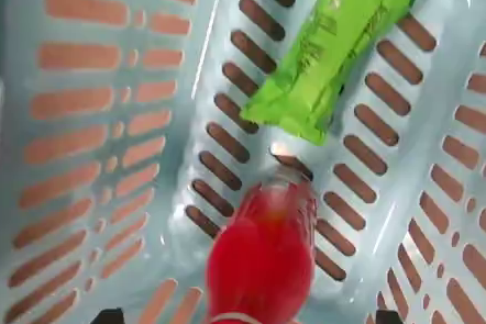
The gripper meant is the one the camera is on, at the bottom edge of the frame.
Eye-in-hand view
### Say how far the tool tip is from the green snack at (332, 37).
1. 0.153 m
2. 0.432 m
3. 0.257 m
1

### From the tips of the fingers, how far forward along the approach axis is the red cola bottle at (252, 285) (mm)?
17 mm

